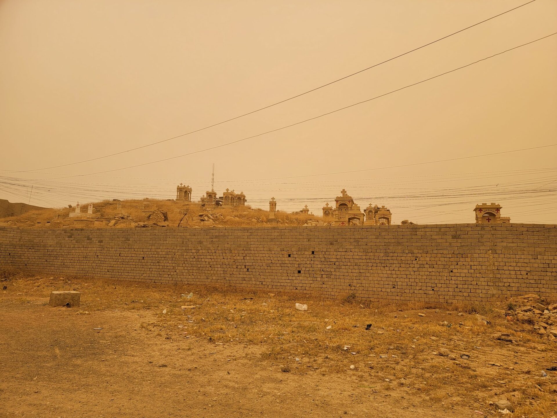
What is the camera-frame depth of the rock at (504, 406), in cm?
389.8
